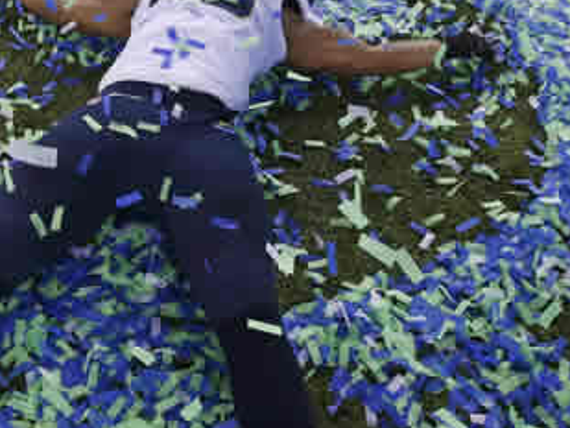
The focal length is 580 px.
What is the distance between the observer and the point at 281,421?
7.30 ft

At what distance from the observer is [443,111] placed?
4.02 metres

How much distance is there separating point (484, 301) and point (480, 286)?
0.32ft

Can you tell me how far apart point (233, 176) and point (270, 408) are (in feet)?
3.32

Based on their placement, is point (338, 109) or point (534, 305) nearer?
point (534, 305)

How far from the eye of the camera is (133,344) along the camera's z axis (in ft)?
8.61

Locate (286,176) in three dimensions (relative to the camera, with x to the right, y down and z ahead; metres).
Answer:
(-0.01, -0.22, 3.46)

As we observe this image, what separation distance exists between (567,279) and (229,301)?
5.97 feet

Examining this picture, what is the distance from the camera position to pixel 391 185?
3.54 metres

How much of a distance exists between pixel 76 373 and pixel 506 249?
226cm

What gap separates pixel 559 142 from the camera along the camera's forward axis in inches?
154

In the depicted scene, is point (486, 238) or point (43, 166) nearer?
point (43, 166)

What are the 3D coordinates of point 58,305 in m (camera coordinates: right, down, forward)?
(-1.10, 0.44, 2.67)

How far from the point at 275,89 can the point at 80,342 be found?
7.01ft

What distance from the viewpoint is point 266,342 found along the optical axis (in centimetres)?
229

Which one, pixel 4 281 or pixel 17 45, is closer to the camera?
pixel 4 281

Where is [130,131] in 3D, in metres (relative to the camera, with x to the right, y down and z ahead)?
(-0.73, -0.39, 2.66)

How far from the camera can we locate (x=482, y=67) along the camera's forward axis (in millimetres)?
4317

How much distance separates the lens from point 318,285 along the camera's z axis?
3004 mm

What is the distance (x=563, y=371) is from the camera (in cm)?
288

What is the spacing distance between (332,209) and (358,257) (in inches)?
13.0

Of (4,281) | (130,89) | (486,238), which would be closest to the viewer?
(4,281)

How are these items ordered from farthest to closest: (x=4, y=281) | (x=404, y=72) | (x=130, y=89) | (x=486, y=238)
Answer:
1. (x=404, y=72)
2. (x=486, y=238)
3. (x=130, y=89)
4. (x=4, y=281)
